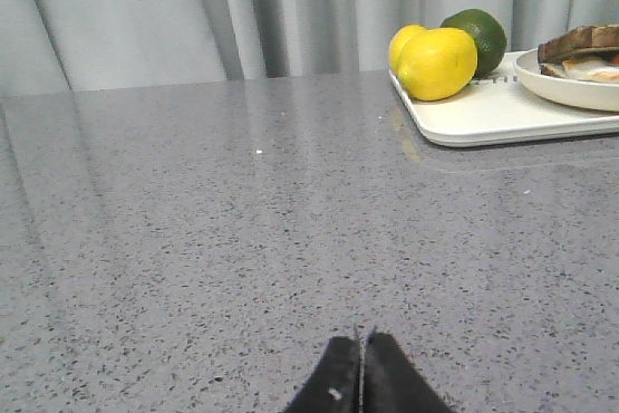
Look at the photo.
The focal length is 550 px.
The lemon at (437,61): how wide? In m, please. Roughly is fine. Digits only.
0.07
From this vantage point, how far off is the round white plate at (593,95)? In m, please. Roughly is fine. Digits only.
0.44
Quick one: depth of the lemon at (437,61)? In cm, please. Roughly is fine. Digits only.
49
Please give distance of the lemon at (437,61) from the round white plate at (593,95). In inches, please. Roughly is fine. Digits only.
5
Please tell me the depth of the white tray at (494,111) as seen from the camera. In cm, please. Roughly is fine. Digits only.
48
